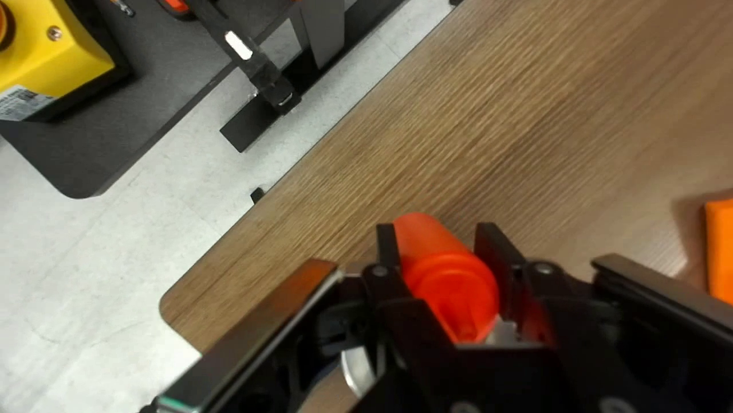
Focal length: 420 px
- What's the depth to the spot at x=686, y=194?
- 36.2 centimetres
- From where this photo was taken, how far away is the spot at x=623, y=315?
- 10.7 centimetres
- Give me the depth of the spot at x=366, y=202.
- 34.0 centimetres
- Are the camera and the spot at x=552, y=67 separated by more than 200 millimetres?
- yes
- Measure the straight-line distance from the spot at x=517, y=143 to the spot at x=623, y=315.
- 26.2 centimetres
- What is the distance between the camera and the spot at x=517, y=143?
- 34.9 centimetres
